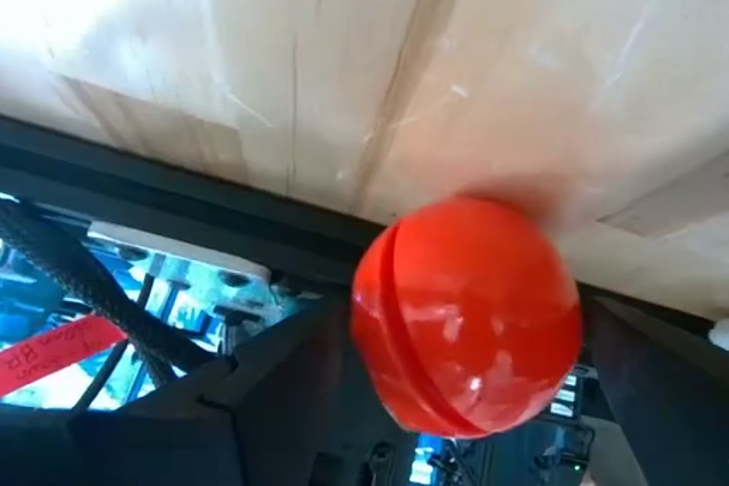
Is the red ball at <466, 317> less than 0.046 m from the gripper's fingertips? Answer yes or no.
Yes
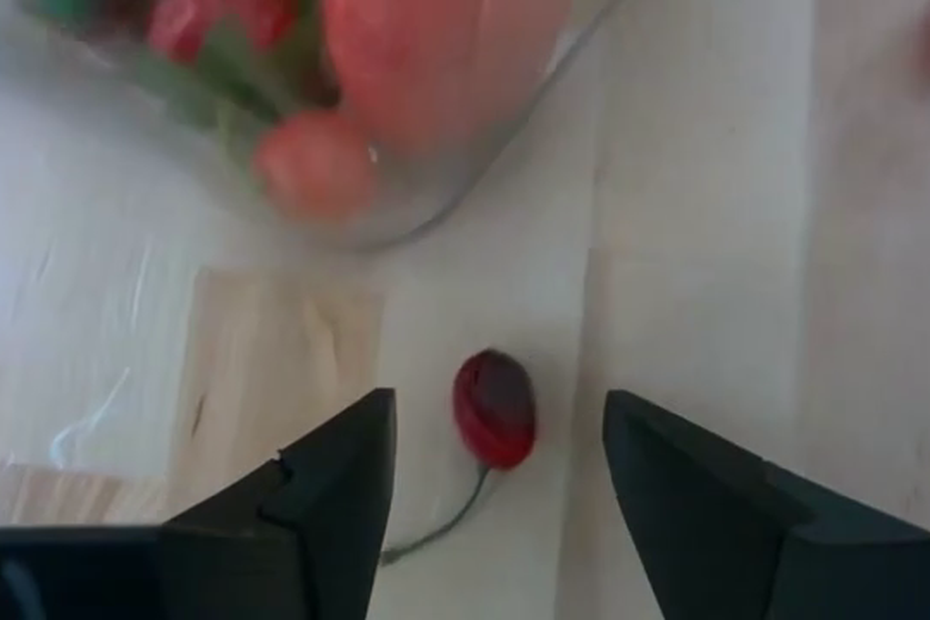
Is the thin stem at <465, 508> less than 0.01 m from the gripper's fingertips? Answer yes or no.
No
